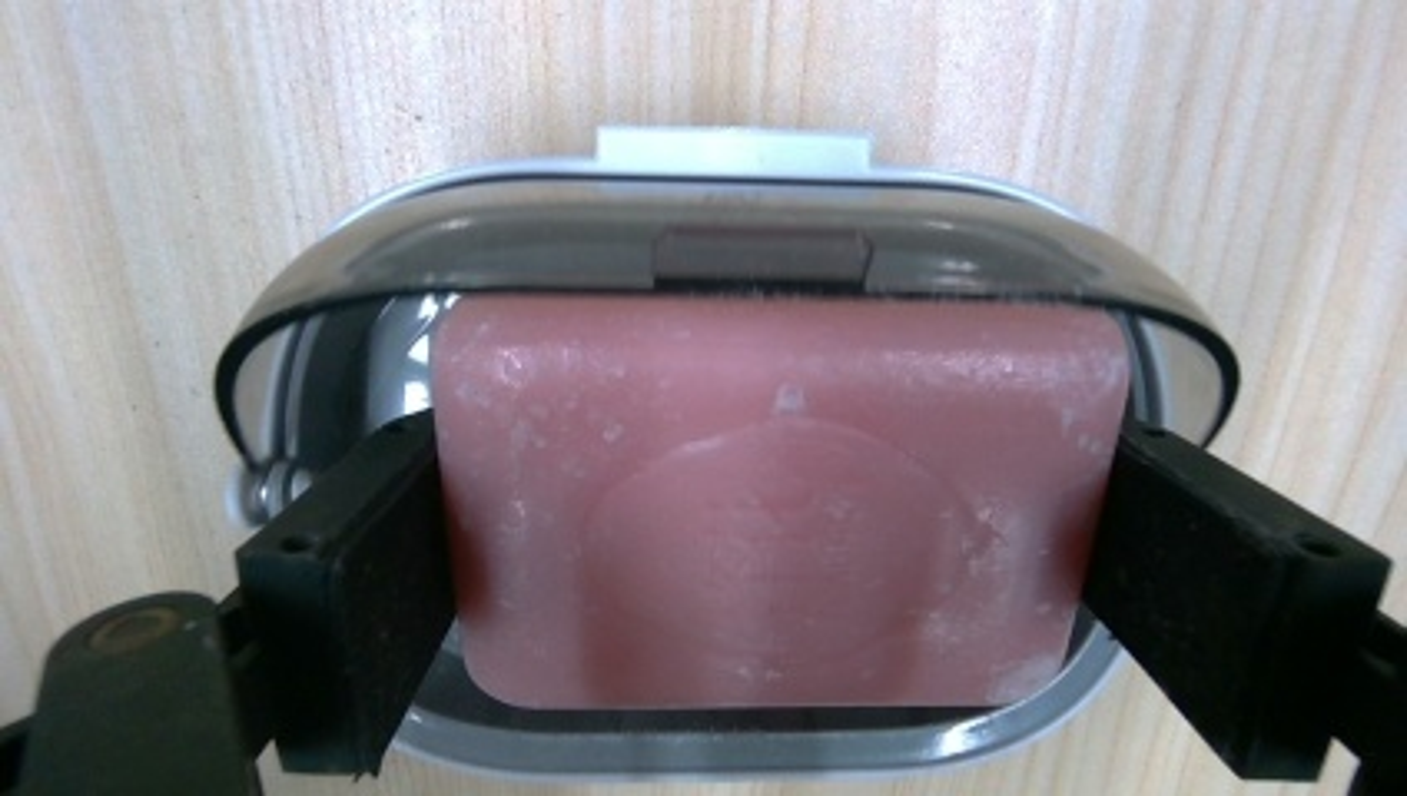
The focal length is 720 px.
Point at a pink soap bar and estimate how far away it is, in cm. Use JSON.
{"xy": [774, 485], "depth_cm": 7.1}
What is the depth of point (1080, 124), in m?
0.13
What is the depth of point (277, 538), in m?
0.06
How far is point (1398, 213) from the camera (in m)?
0.14
